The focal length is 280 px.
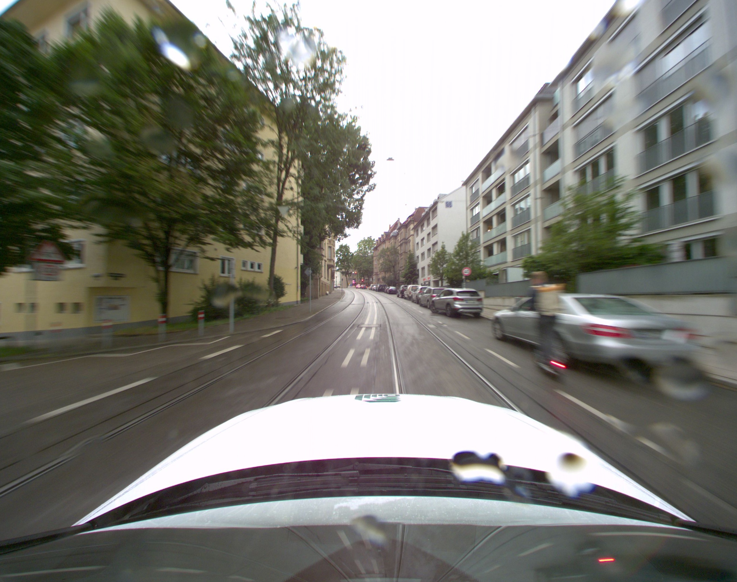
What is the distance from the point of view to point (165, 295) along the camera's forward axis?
1330 centimetres

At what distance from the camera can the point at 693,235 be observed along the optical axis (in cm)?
1075

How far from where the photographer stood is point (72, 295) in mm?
13281

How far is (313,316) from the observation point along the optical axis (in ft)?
53.3

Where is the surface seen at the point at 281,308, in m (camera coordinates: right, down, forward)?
(-6.66, 1.37, 19.96)

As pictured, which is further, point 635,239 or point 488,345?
point 635,239

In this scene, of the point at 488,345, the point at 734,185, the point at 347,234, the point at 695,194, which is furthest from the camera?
the point at 347,234

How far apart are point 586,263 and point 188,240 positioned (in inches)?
801

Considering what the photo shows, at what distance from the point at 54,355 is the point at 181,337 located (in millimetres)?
3168

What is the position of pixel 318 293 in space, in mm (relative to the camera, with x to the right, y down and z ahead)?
(-7795, 589, 38606)

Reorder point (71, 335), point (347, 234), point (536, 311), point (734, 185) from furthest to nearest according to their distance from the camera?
point (347, 234), point (71, 335), point (734, 185), point (536, 311)

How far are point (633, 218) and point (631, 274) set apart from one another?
6728 mm

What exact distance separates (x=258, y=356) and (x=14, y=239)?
11221 millimetres

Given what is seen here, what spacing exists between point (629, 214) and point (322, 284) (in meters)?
36.8

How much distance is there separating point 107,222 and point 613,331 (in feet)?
55.2

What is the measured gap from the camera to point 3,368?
22.3 ft

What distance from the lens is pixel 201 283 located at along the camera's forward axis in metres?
16.9

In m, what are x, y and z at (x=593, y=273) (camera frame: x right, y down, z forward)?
(8.19, -0.58, 10.29)

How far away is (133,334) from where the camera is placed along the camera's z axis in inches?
469

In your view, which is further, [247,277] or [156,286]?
[247,277]

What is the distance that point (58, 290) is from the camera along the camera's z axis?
13.7 metres

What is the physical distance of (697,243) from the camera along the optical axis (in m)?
10.8

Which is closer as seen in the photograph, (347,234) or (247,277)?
(247,277)
